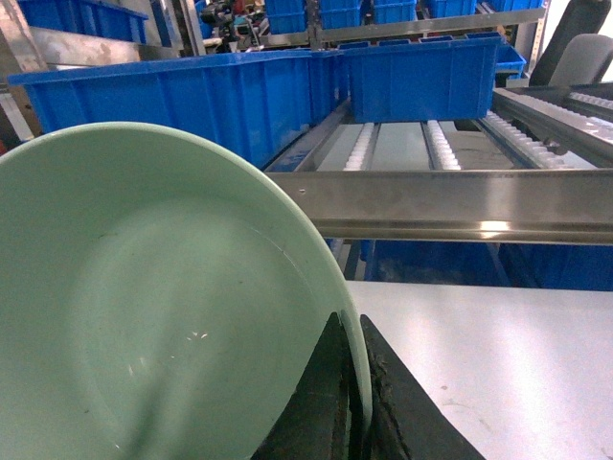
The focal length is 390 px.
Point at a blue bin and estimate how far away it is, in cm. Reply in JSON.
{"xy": [203, 96], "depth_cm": 49.6}
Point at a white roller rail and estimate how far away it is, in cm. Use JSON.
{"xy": [442, 150], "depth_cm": 67.6}
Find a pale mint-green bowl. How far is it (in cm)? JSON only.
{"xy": [170, 289], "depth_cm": 12.8}
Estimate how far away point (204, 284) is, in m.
0.125
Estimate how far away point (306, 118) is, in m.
0.865
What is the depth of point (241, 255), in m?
0.119
